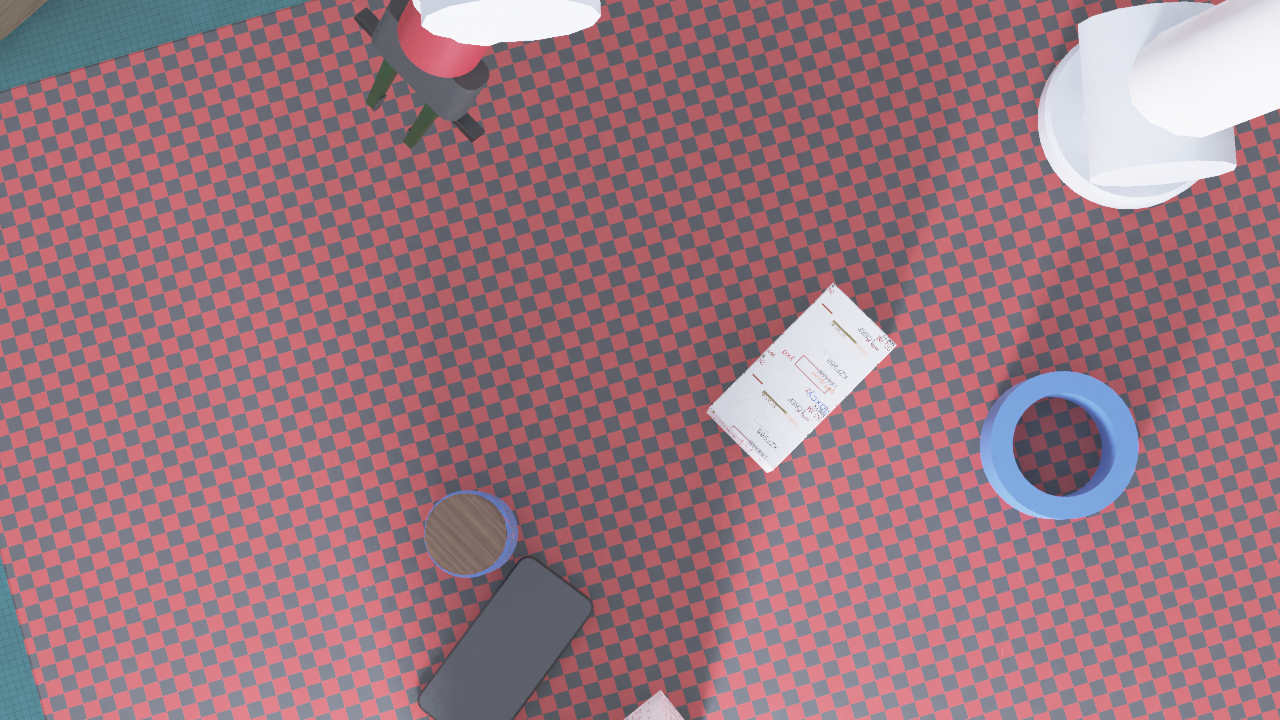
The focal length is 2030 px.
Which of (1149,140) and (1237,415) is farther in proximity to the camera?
(1237,415)

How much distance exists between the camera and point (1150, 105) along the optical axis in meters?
1.397

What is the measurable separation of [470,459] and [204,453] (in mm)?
201

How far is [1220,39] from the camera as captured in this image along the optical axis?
1.298 m

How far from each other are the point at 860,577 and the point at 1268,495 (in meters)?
0.313

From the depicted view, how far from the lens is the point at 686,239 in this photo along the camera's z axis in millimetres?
1546

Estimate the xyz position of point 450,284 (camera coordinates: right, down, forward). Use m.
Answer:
(-0.144, -0.057, 1.543)

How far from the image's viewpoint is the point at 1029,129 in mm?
1551

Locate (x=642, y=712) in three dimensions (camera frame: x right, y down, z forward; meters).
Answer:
(0.002, 0.252, 1.454)

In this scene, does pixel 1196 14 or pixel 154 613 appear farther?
pixel 154 613

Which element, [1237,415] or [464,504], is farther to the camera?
[1237,415]

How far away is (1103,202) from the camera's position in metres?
1.532

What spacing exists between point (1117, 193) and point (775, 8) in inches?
11.59

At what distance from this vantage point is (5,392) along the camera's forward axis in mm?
1538

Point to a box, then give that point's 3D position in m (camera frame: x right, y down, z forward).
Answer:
(801,378), at (0.116, 0.013, 1.462)

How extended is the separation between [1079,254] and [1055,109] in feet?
0.370

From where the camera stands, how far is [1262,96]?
4.244 ft

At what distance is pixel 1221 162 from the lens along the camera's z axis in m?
1.418
